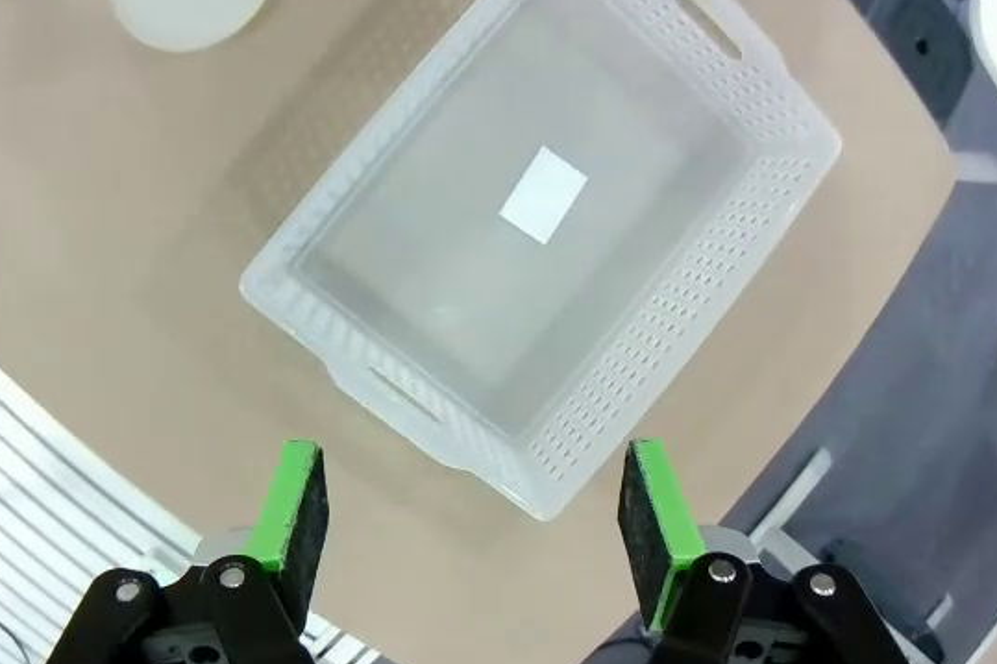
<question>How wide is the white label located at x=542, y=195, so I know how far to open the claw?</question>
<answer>Around 3.7 centimetres</answer>
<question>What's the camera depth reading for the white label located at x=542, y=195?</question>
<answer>Around 41.5 centimetres</answer>
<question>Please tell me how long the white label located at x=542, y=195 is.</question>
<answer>Around 5.3 centimetres</answer>
